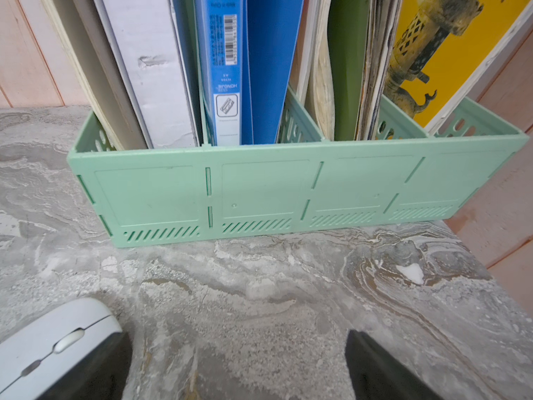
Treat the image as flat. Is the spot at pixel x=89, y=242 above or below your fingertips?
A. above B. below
A.
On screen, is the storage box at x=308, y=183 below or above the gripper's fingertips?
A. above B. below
A.
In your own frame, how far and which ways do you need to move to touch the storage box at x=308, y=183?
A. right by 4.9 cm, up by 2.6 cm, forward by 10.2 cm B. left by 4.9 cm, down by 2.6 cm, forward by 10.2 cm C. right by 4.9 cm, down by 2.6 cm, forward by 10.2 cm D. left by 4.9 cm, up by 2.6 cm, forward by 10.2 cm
A.
